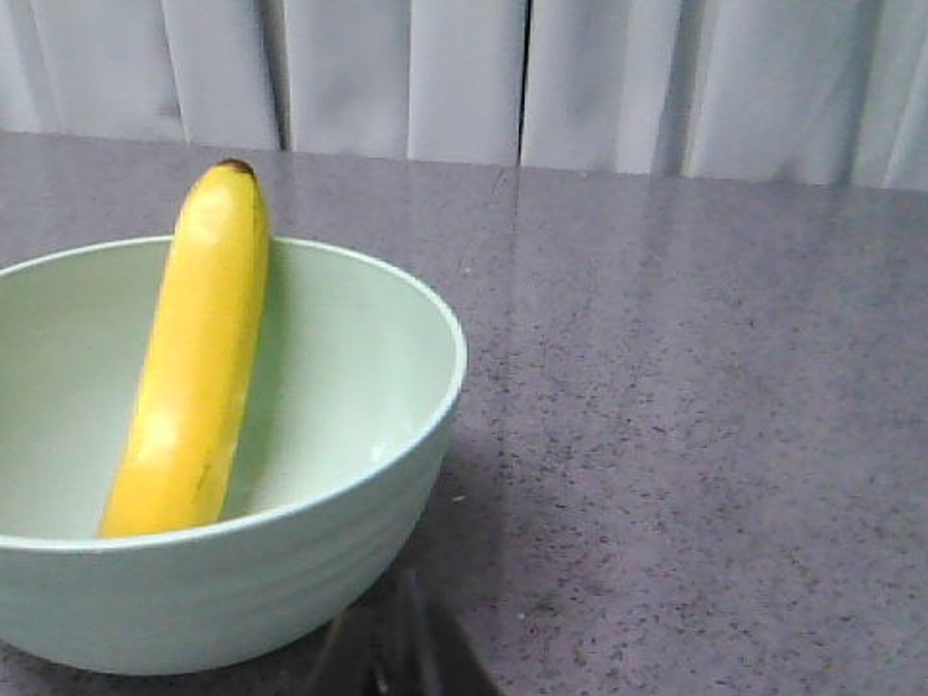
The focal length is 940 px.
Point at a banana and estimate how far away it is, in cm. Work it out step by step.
Location: (195, 356)
Edge pixels: (148, 343), (254, 369)
Size in pixels = √((254 − 148)² + (369 − 343)²) = 109 px
Physical size ≈ 4.0 cm
Distance from the camera = focal length × physical size / size in pixels = 940 × 4.0 / 109 = 34.5 cm
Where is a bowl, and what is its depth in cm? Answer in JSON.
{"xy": [329, 539], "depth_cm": 25.9}
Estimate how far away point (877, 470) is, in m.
0.415
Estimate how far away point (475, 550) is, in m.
0.375
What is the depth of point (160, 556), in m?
0.232
